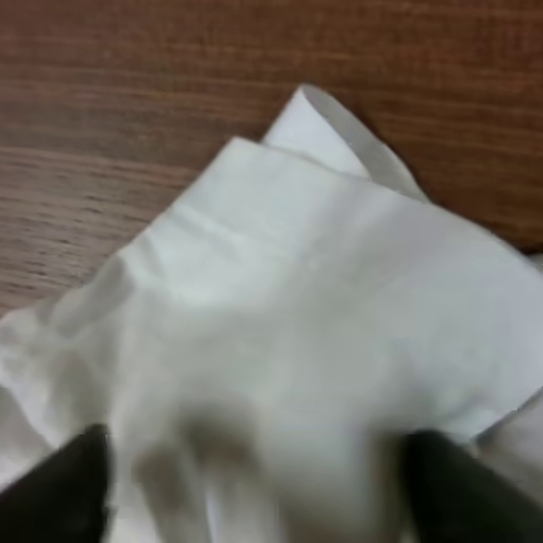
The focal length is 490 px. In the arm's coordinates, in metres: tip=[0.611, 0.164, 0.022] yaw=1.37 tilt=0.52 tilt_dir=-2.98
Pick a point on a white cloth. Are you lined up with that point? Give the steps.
White cloth: at (314, 319)
Where the gripper would land: (285, 428)
Gap right in the image ≈ 0.006 m
Gap up in the image ≈ 0.025 m
Image right, in the arm's axes = (cos(yaw), sin(yaw)) = (cos(1.37), sin(1.37)) = (0.199, 0.980)
Image up, in the arm's axes = (-sin(yaw), cos(yaw)) = (-0.980, 0.199)
Move = gap right · image right + gap up · image up = 0.006 · (0.199, 0.980) + 0.025 · (-0.980, 0.199) = (-0.023, 0.011) m
Target = tip + move = (0.611, 0.164) + (-0.023, 0.011) = (0.588, 0.175) m
Distance to move = √((-0.023)² + 0.011²) = 0.025 m
Lined up (within 0.02 m)? 0.025 ≥ 0.02, so no
